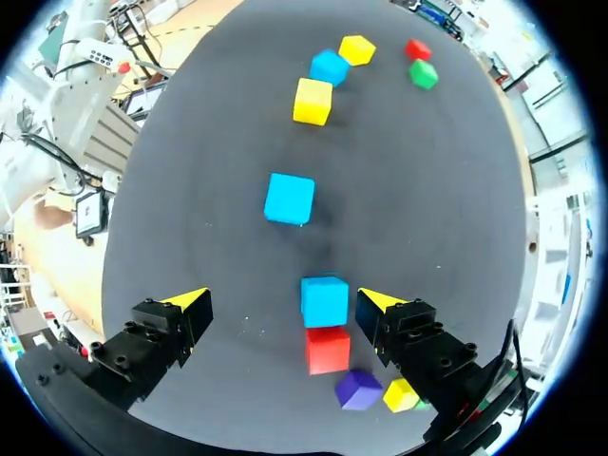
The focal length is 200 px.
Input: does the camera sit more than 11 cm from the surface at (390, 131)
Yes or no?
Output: Yes.
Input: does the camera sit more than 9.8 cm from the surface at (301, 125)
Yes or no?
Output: Yes.
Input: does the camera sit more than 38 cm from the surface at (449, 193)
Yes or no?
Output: No.
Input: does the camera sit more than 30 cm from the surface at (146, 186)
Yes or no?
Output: No.
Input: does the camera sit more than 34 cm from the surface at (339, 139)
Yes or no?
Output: No.
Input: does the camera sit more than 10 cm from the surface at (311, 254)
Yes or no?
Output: Yes.
